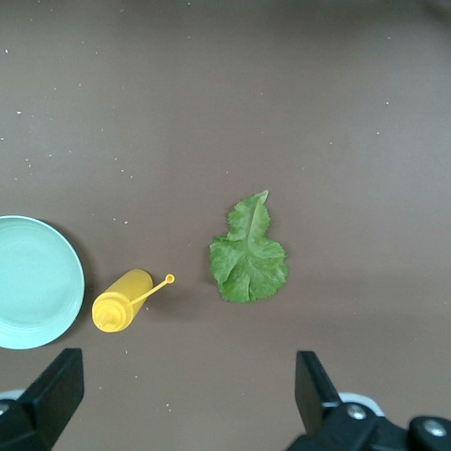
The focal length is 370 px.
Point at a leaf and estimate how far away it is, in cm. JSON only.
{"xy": [248, 267], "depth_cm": 53.0}
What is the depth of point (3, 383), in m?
0.56
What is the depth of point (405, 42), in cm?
51.6
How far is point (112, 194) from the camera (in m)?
0.54
